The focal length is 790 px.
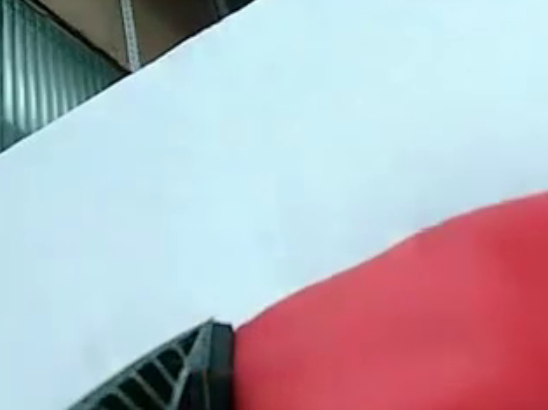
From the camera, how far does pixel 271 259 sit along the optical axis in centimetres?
37.9

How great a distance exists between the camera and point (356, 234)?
361 mm

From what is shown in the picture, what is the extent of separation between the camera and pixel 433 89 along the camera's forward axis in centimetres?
38.1

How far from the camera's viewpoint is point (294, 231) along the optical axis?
0.380m

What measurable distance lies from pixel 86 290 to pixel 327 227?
0.478 ft

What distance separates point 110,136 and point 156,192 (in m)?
0.066

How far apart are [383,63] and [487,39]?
5.3 cm

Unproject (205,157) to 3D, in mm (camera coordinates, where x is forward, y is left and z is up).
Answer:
(434, 38, 26)

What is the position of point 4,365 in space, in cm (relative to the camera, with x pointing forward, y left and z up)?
(43.6, 15.0, -8.9)

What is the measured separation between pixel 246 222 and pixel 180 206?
0.047 m

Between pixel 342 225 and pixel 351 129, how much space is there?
5.4 centimetres

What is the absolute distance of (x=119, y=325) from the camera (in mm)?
407

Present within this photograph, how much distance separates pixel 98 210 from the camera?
1.499ft

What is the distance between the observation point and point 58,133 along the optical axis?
0.513 metres

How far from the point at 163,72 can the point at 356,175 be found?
0.170 metres

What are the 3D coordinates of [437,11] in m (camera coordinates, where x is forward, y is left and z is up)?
(0.403, -0.083, 0.098)

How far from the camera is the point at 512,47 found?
1.217 ft

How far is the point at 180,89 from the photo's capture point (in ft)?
1.551
